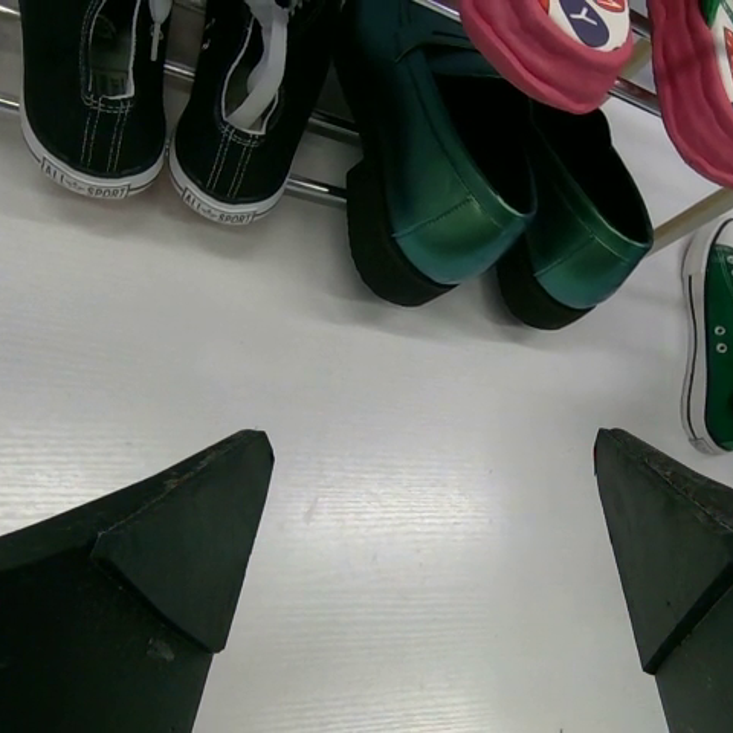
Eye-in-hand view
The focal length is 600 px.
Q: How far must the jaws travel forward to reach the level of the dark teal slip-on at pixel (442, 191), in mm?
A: 203 millimetres forward.
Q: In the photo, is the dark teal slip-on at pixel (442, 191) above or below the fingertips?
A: Above.
